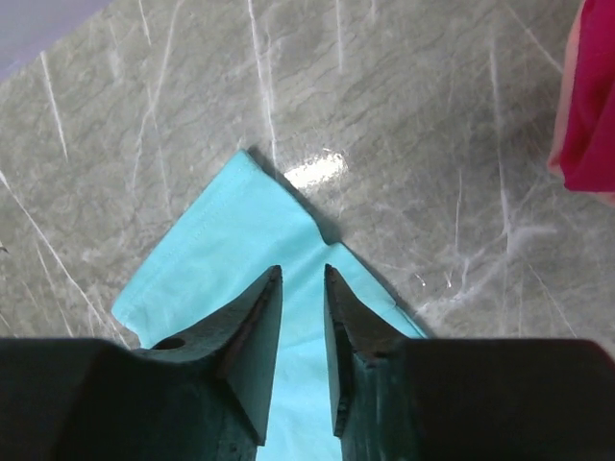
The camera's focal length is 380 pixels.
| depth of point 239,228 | 22.8 cm. |
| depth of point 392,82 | 18.2 cm. |
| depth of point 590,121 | 12.5 cm. |
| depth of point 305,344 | 23.8 cm. |
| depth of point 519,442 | 2.9 cm. |
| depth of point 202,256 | 24.1 cm. |
